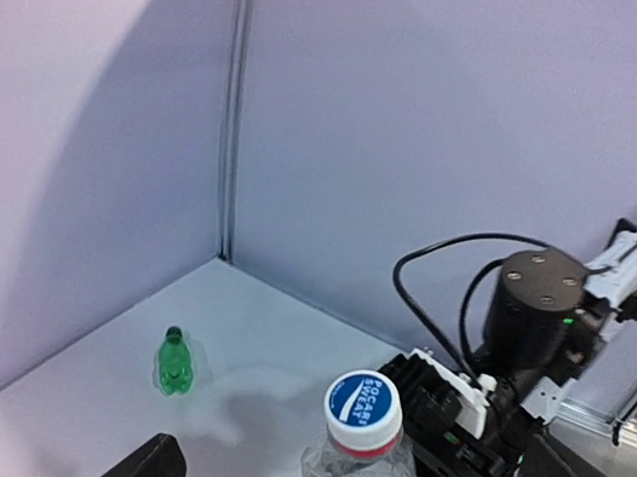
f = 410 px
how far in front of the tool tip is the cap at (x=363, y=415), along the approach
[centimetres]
Close to 4.6 centimetres.

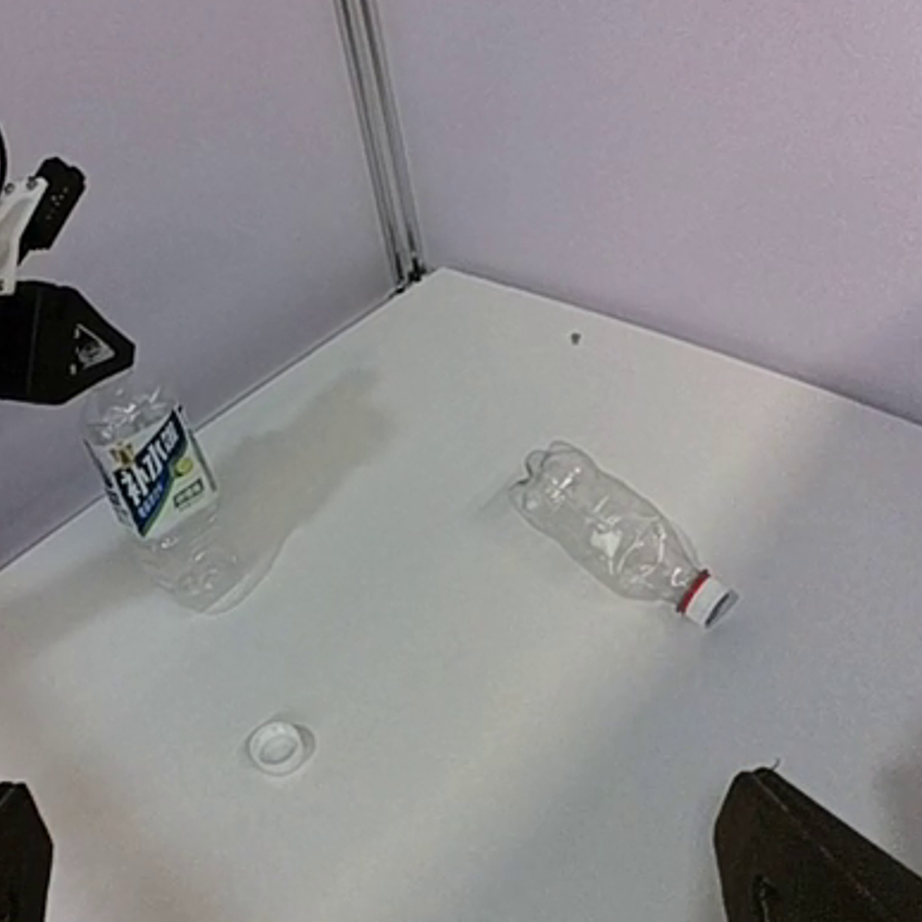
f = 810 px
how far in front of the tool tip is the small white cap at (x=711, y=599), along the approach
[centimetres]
Close to 30.9 centimetres.

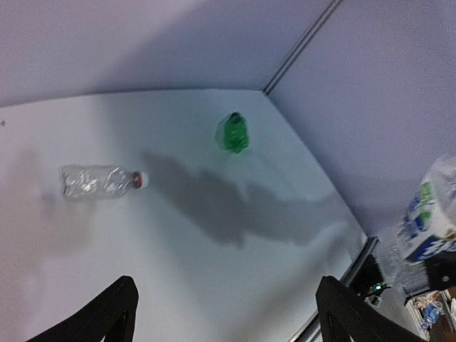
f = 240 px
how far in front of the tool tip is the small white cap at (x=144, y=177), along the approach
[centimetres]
Close to 32.6 centimetres.

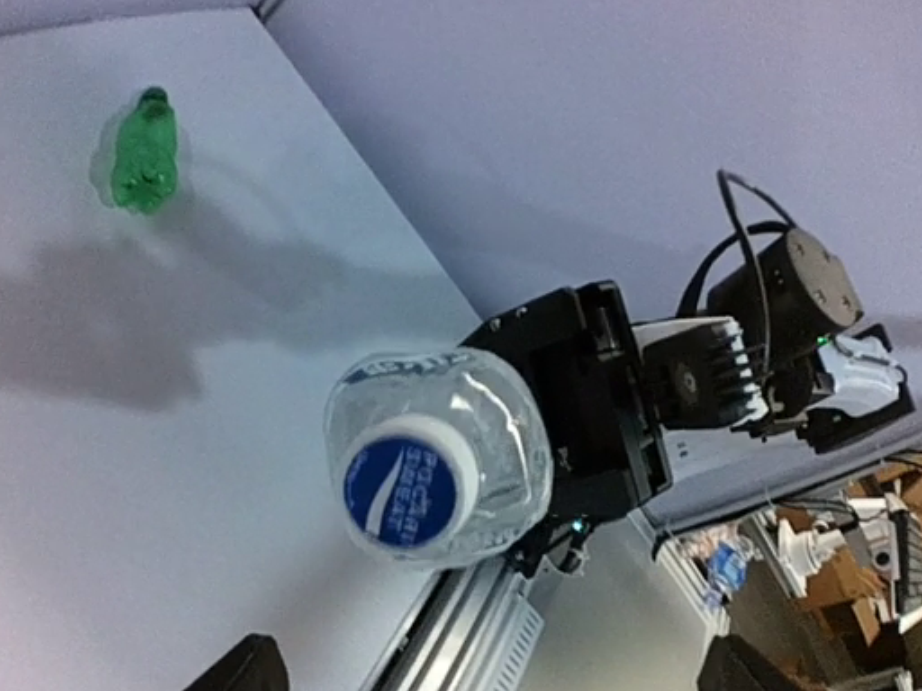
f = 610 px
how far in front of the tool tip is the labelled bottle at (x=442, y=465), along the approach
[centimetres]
Close to 4.3 centimetres.

